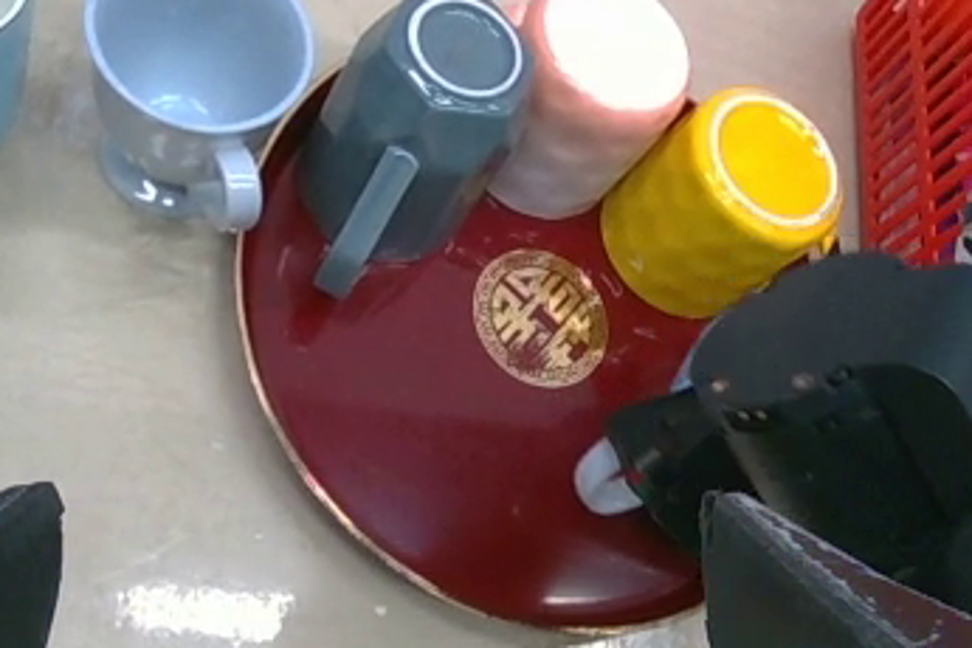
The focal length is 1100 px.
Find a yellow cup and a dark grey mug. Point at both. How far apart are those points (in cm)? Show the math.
Yellow cup: pixel (731, 198), depth ≈ 48.0 cm
Dark grey mug: pixel (424, 114), depth ≈ 41.7 cm
Offset across the image ≈ 13.6 cm
Depth offset = 48.0 − 41.7 = 6.3 cm
Total distance = √(offset across the image² + depth offset²) = √(13.6² + 6.3²) = 15.0 cm
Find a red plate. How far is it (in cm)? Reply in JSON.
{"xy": [435, 404], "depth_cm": 49.2}
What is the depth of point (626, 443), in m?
0.430
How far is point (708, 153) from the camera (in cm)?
48.4
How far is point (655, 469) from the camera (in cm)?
36.3
